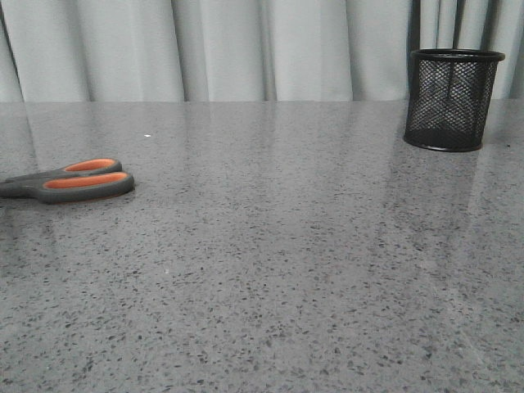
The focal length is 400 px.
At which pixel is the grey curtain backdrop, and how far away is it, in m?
(140, 50), 0.639 m
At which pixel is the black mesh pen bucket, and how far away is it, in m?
(450, 114), 0.411 m
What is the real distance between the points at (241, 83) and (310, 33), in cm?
13.4
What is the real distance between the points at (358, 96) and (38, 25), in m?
0.536
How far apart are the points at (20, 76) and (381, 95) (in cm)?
60.8
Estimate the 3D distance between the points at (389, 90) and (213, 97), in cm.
30.8
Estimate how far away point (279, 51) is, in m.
0.659
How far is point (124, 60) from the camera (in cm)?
69.2
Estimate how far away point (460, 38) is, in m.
0.672
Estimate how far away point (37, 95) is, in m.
0.666
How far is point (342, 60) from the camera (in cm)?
64.7
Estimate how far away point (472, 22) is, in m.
0.653
